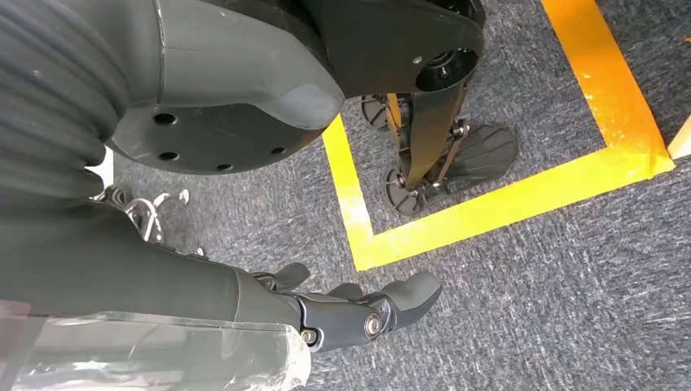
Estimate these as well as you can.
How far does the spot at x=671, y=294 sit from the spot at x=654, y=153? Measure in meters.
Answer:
0.235 meters.
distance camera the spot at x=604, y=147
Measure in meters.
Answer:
0.637 meters.
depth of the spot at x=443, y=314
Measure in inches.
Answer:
30.7 inches.
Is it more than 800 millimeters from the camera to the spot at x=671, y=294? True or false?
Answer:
False.
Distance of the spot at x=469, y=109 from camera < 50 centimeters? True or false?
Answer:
False.
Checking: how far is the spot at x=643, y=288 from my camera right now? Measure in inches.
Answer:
23.0 inches.
